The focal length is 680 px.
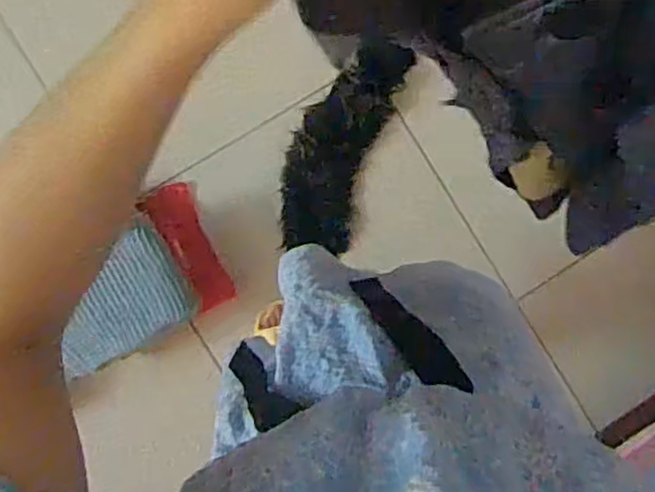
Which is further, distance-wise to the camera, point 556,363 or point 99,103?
point 556,363

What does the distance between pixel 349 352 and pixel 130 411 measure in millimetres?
839

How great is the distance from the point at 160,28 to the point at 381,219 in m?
1.179

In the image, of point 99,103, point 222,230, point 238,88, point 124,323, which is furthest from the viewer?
point 238,88

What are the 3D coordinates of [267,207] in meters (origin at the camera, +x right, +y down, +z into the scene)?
(-0.124, -0.081, 1.419)

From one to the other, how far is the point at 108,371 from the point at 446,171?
0.779 metres

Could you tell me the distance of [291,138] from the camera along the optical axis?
4.667 feet

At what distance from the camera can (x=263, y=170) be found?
1.421 metres

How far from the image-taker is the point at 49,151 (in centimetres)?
29.5

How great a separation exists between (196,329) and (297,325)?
2.461 feet

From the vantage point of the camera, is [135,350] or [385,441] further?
[135,350]

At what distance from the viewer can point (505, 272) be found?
1.457 metres

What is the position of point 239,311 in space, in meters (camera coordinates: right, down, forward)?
(-0.174, 0.129, 1.357)

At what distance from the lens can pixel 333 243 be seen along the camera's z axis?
1427 millimetres

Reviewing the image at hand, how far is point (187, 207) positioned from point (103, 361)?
321mm

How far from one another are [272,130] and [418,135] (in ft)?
0.996

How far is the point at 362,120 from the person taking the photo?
141.6 centimetres

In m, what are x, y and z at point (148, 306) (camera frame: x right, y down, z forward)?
(-0.328, 0.111, 1.254)

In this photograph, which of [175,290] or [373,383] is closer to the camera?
[373,383]

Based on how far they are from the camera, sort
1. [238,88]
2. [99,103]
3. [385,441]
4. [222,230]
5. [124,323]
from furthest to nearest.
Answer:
[238,88]
[222,230]
[124,323]
[385,441]
[99,103]

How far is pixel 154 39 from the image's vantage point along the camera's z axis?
285 mm

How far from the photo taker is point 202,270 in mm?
1312

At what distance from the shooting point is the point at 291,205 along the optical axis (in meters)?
1.423
